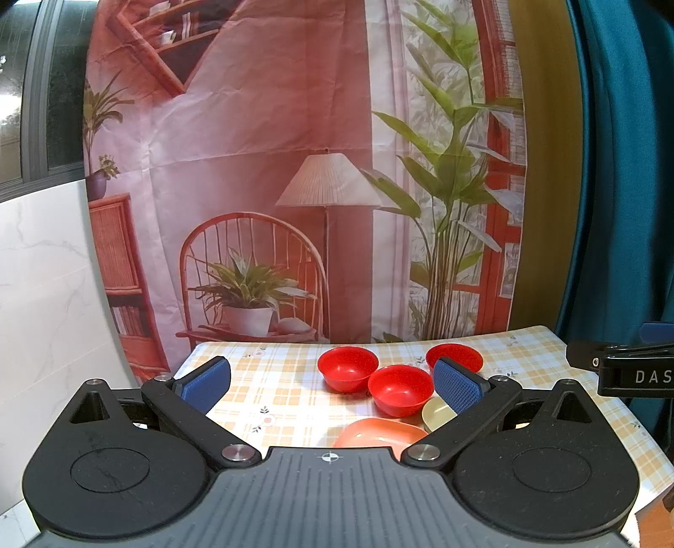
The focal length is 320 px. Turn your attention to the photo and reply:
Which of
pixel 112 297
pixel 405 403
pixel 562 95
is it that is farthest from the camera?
pixel 112 297

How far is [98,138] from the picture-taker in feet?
2.252

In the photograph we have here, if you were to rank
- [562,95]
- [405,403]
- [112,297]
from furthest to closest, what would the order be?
[112,297]
[562,95]
[405,403]

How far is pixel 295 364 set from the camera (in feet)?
2.288

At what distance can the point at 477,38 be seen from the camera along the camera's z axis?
1.767 ft

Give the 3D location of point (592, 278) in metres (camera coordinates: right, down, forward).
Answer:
(0.703, -0.018, 0.625)

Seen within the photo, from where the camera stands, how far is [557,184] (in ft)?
2.313

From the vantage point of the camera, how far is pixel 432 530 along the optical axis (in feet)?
0.124

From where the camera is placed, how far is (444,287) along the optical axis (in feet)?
2.572

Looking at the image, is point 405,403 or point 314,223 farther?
point 314,223

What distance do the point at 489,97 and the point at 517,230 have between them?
1.154ft

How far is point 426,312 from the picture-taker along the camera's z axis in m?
0.815

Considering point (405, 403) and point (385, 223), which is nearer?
point (405, 403)

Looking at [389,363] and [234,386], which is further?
[389,363]

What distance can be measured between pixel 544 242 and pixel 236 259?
877 millimetres

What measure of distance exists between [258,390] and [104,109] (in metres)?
0.915

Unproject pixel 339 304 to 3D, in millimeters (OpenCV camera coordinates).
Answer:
(24, 53, 833)

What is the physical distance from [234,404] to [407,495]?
1.944 feet

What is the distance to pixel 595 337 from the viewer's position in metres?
0.565

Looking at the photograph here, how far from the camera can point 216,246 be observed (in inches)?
31.14

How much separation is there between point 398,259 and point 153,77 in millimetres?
843

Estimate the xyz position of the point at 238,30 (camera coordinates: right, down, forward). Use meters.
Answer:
(-0.230, -0.639, 0.573)

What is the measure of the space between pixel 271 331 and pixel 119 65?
94.8 centimetres
